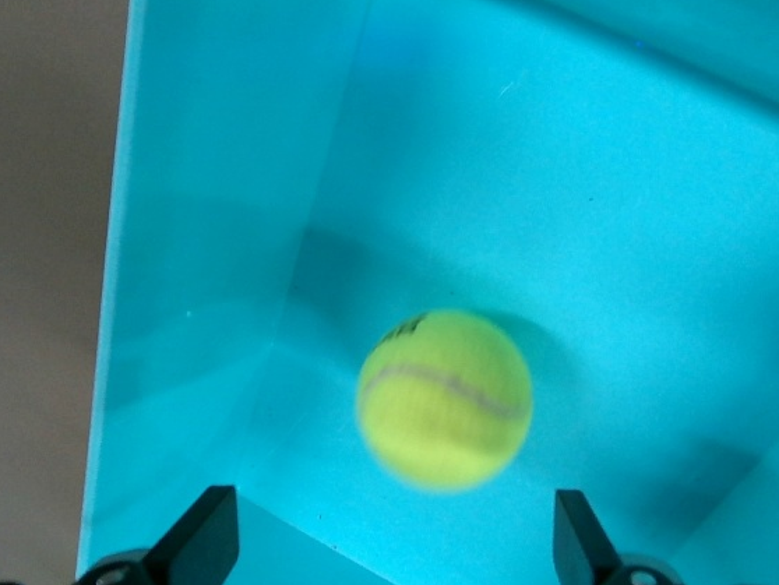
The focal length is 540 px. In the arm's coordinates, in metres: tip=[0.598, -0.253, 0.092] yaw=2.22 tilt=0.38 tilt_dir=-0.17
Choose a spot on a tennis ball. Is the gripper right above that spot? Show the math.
Tennis ball: pixel (443, 383)
Spot straight below the gripper: (429, 444)
Error right in the picture ≈ 0.002 m
Error up in the picture ≈ 0.020 m
Picture right, in the arm's axes = (cos(yaw), sin(yaw)) = (cos(2.22), sin(2.22)) = (-0.605, 0.797)
Picture up, in the arm's axes = (-sin(yaw), cos(yaw)) = (-0.797, -0.605)
Move = error right × picture right + error up × picture up = 0.002 × (-0.605, 0.797) + 0.020 × (-0.797, -0.605) = (-0.017, -0.011) m
New position = tip + move = (0.598, -0.253) + (-0.017, -0.011) = (0.581, -0.264) m
Length of the move = √((-0.017)² + (-0.011)²) = 0.02025 m
Lined up (within 0.02 m)? 0.02025 ≥ 0.02, so no
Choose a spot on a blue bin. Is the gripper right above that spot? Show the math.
Blue bin: pixel (620, 162)
Spot straight below the gripper: (429, 444)
Error right in the picture ≈ 0.056 m
Error up in the picture ≈ 0.092 m
Picture right, in the arm's axes = (cos(yaw), sin(yaw)) = (cos(2.22), sin(2.22)) = (-0.605, 0.797)
Picture up, in the arm's axes = (-sin(yaw), cos(yaw)) = (-0.797, -0.605)
Move = error right × picture right + error up × picture up = 0.056 × (-0.605, 0.797) + 0.092 × (-0.797, -0.605) = (-0.107, -0.011) m
New position = tip + move = (0.598, -0.253) + (-0.107, -0.011) = (0.491, -0.264) m
Length of the move = √((-0.107)² + (-0.011)²) = 0.108 m
Lined up (within 0.02 m)? 0.108 ≥ 0.02, so no
